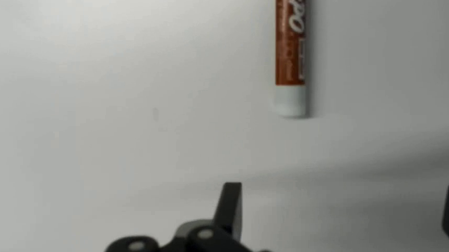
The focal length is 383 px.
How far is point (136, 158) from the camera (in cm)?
24.8
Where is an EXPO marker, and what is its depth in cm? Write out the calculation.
Pixel: (291, 40)
Edge pixels: (275, 41), (305, 41)
Span in pixels = 305 - 275 = 30 px
Physical span ≈ 1.6 cm
Depth = focal length × physical span / span in pixels = 383 × 1.6 / 30 = 20.4 cm
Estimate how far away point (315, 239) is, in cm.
24.7
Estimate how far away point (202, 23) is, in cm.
22.1
